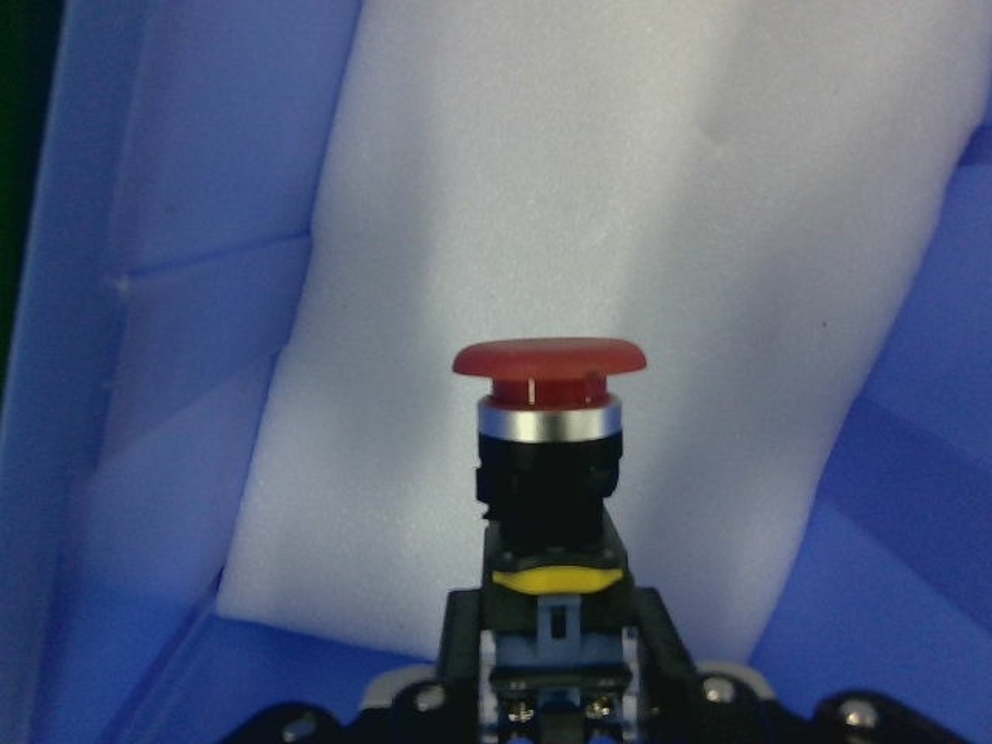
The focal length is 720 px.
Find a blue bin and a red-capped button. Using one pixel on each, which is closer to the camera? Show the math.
Blue bin: pixel (188, 132), depth ≈ 11.9 cm
Red-capped button: pixel (535, 372), depth ≈ 14.1 cm
Comparison: 11.9 < 14.1
Closer to the camera: blue bin
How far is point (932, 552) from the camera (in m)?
0.187
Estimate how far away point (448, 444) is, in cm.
23.1
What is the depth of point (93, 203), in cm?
10.3
